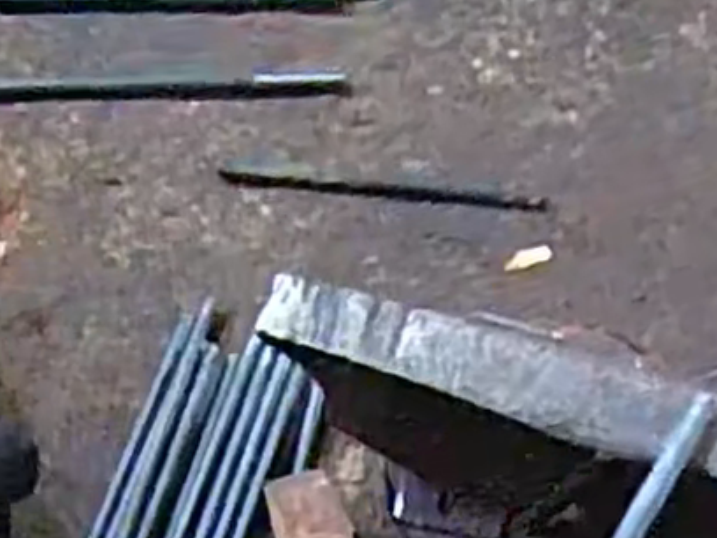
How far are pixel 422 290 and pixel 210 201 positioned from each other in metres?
0.195

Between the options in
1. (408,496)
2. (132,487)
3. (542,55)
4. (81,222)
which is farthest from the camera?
(542,55)

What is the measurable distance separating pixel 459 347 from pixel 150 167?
19.88 inches

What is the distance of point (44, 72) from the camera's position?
1044 mm

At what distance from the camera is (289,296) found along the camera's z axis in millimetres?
579

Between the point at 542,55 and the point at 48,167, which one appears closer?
the point at 48,167

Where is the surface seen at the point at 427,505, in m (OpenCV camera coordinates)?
(0.041, 0.141, 0.700)

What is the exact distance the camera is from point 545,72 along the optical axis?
1.089 m

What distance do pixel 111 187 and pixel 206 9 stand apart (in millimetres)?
217

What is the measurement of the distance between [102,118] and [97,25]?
0.355 feet

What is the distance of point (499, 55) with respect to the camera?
109.2cm

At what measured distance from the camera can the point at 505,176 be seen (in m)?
1.030

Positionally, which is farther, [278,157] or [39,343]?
[278,157]

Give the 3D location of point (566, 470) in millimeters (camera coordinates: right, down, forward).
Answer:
(121, 117, 688)

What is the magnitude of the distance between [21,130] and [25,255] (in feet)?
0.399

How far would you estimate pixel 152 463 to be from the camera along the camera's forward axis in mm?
856

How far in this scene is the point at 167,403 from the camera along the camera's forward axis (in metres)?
0.873

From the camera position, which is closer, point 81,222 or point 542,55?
point 81,222

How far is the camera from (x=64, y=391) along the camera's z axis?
894mm

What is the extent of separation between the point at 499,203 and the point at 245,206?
22.0 cm

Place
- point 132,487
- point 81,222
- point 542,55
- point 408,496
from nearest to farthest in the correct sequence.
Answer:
point 408,496
point 132,487
point 81,222
point 542,55

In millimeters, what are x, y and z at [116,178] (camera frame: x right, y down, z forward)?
(-205, -77, 989)

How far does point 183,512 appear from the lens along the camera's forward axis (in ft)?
2.789
